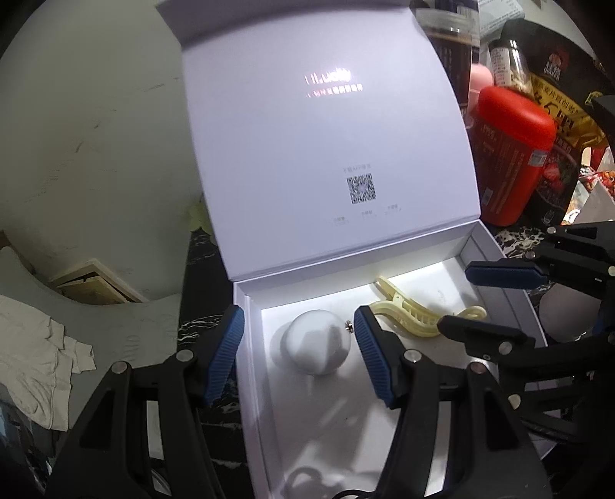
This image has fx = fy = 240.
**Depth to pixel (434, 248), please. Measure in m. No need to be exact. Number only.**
0.19

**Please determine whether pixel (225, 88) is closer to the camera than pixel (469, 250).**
Yes

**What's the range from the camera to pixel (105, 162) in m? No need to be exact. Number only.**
0.30

